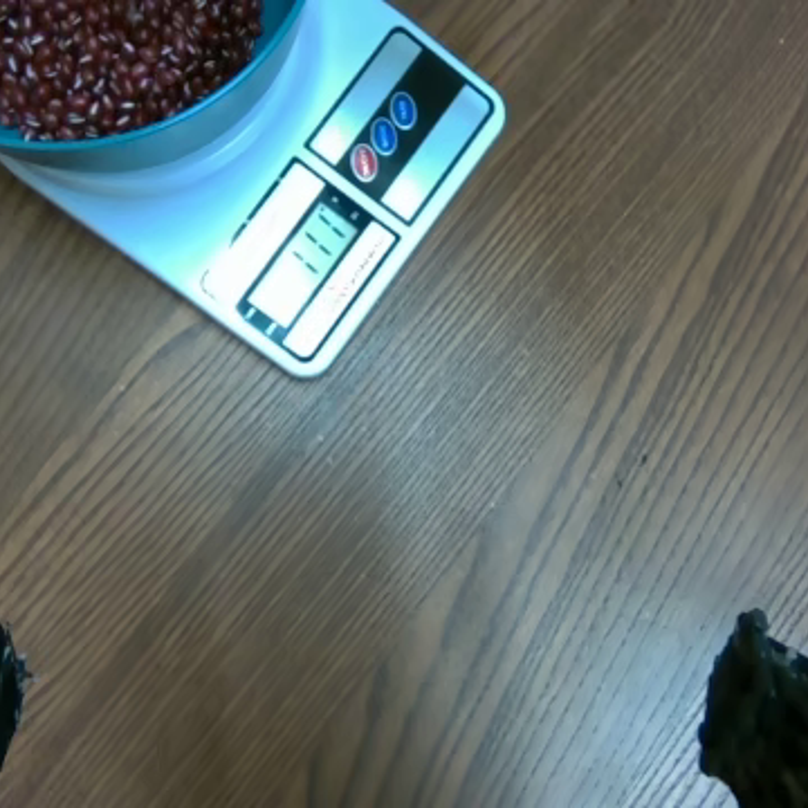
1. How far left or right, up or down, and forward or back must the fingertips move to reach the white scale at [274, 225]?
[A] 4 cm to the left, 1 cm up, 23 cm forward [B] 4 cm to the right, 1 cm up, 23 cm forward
[A]
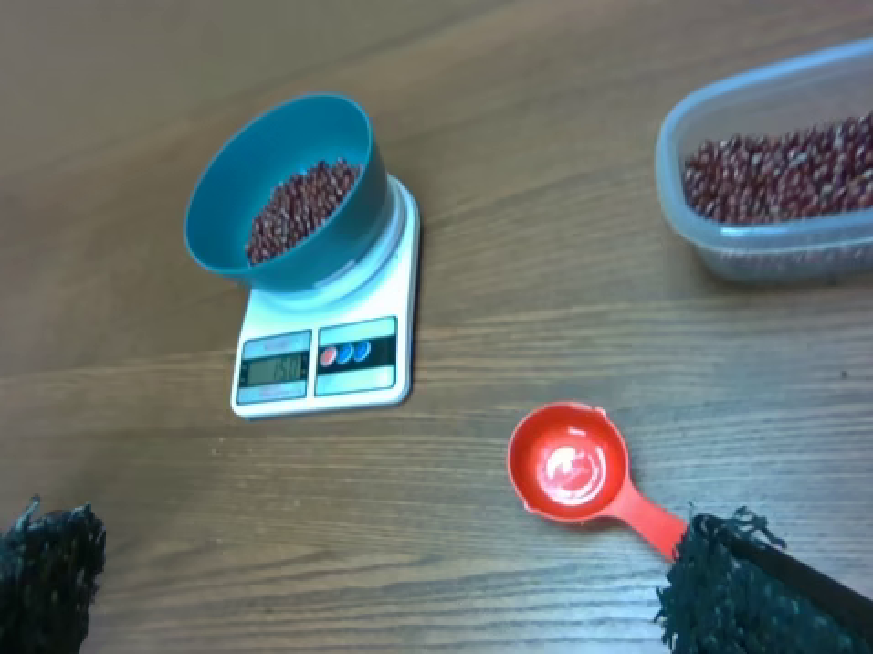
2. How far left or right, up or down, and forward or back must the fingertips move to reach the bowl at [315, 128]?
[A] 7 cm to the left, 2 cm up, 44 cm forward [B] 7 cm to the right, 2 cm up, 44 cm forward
[A]
